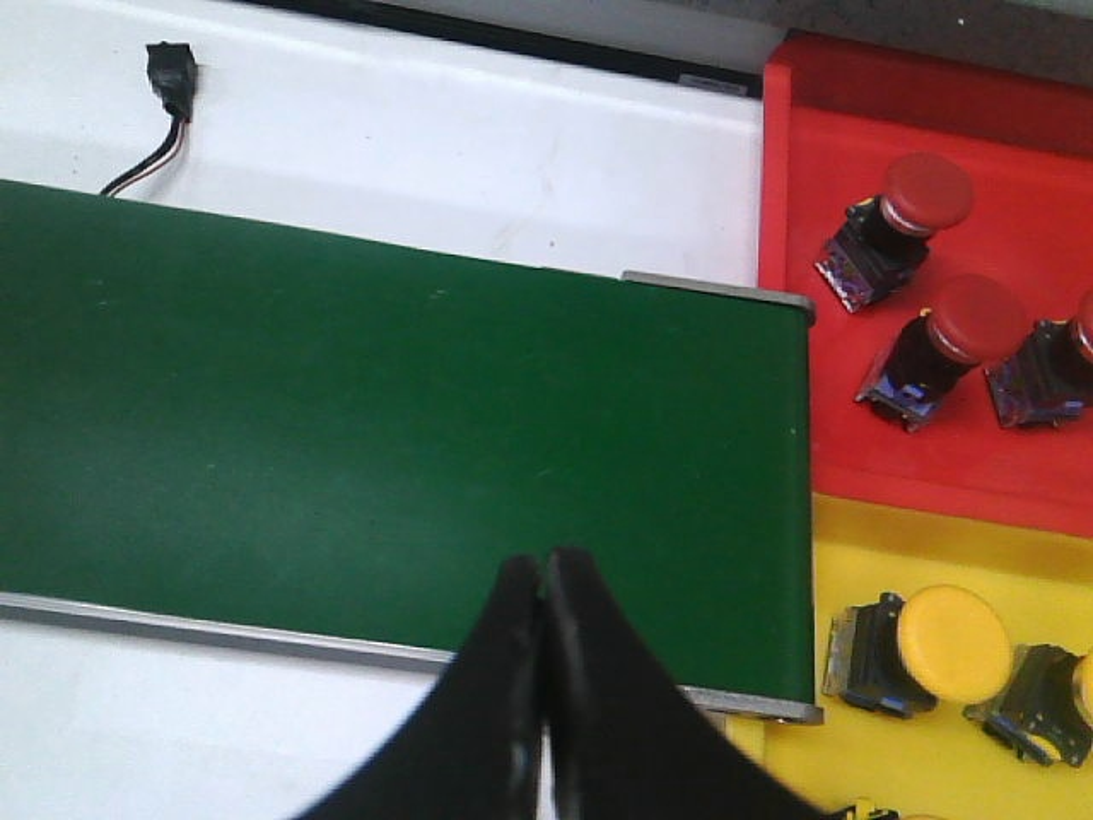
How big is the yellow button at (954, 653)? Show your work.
Actual size ≈ 3.6 cm
Opposite edges: (954, 586), (954, 699)
Apparent size = 699 - 586 = 113 px
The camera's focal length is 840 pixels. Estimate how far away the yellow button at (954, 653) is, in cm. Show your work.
Depth = focal length × actual size / apparent size = 840 × 3.6 / 113 = 26.8 cm
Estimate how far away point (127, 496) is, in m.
0.28
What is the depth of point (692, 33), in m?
0.45
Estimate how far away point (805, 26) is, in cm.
41.5
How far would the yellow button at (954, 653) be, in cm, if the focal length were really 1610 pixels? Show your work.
Depth = focal length × actual size / apparent size = 1610 × 3.6 / 113 = 51.3 cm
